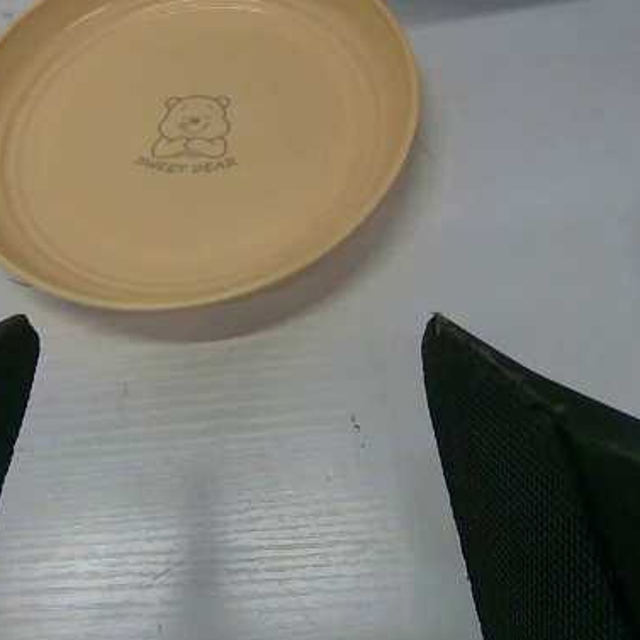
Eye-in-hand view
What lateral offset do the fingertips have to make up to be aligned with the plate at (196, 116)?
left 2.0 cm
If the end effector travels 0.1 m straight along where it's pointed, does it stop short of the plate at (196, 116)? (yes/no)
yes
